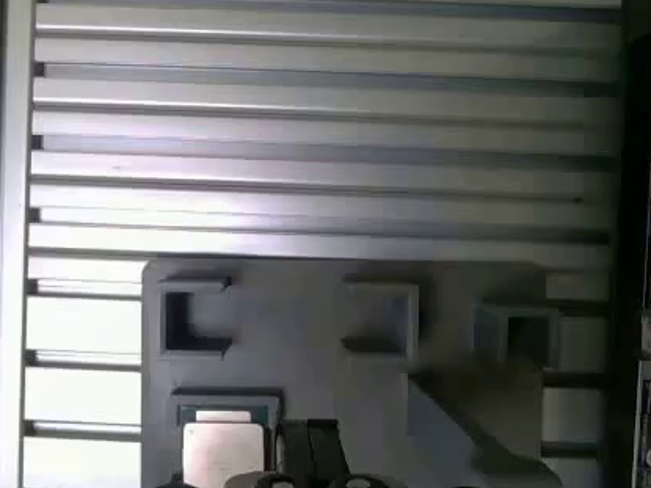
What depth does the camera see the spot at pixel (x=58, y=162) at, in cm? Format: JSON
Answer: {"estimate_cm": 32.7}
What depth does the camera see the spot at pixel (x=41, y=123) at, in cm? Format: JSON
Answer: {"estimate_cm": 32.5}
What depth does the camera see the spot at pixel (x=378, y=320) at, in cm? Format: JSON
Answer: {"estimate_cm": 33.8}
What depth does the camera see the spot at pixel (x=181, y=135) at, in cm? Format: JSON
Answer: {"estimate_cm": 33.3}
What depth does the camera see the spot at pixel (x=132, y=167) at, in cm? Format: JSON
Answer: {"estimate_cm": 33.0}
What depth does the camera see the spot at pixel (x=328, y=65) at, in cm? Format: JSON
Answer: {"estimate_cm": 33.9}
